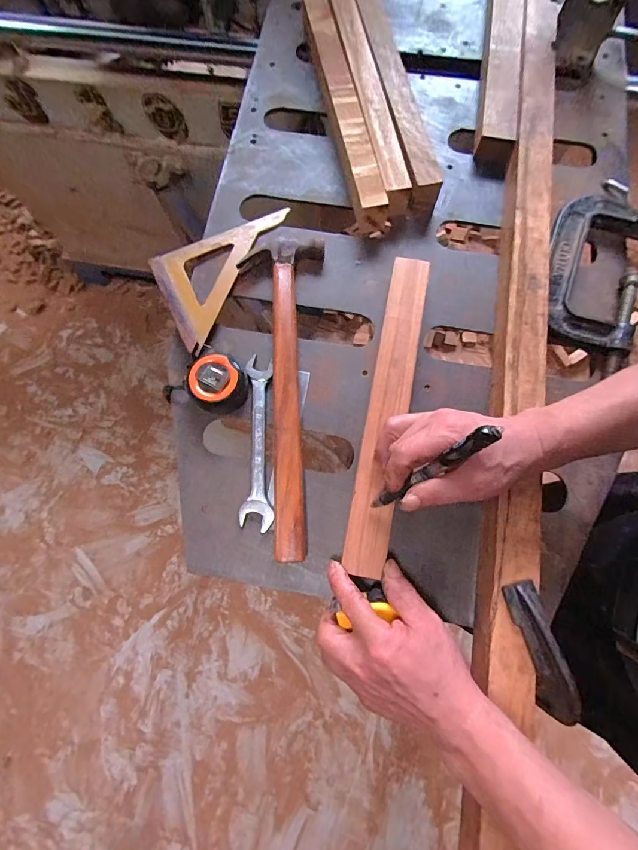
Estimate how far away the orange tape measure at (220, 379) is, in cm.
41.6
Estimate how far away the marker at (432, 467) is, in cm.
31.6
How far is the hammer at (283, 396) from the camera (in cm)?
41.9
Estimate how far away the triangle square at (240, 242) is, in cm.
46.1
